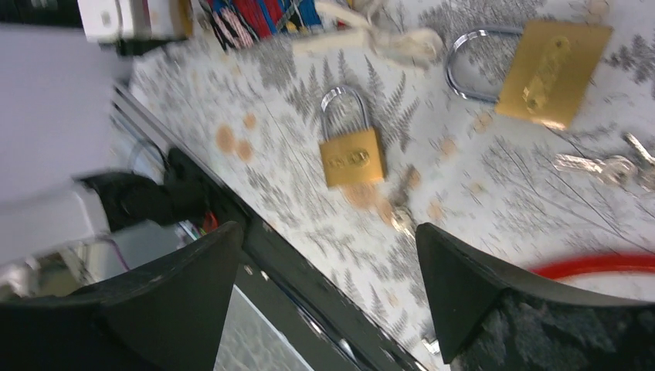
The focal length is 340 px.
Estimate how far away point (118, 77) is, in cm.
60.6
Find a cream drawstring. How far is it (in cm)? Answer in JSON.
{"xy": [408, 49], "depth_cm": 28.9}
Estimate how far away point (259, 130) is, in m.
0.413
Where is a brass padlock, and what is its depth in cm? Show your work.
Position in the image: (351, 151)
Edges: (338, 87), (356, 182)
Span in pixels = √((356 - 338)² + (182 - 87)²) = 97 px
Actual span ≈ 10.0 cm
Depth = focal length × actual span / span in pixels = 340 × 10.0 / 97 = 35.1 cm
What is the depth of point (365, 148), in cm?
31.7
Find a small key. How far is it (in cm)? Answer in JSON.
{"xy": [612, 170], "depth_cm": 22.5}
